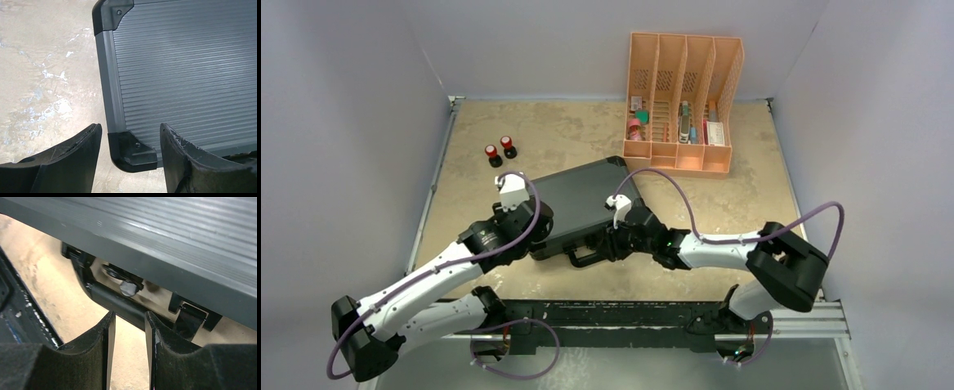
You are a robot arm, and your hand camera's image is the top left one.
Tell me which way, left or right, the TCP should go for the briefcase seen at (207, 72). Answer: It's right for the briefcase seen at (207, 72).
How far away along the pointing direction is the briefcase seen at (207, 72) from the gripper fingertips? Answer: It's 74 mm.
